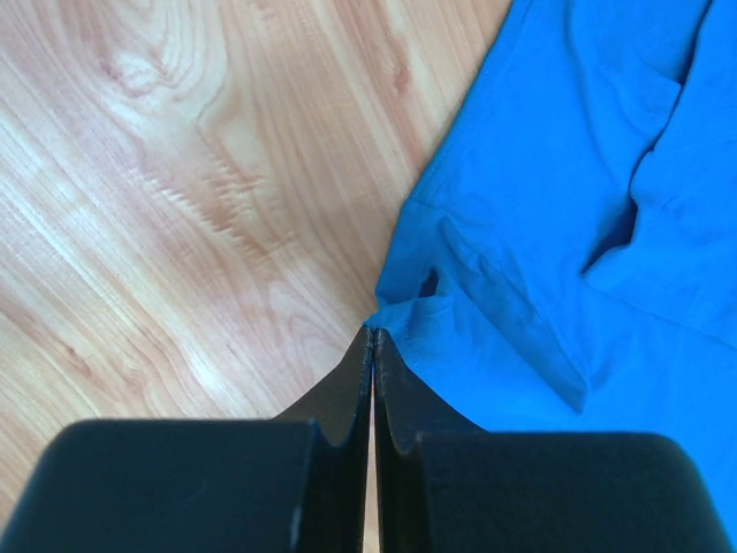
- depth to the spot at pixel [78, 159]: 15.8 centimetres.
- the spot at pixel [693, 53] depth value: 22.7 centimetres.
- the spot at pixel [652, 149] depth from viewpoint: 23.5 centimetres.
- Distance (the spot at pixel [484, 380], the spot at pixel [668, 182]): 14.9 centimetres.
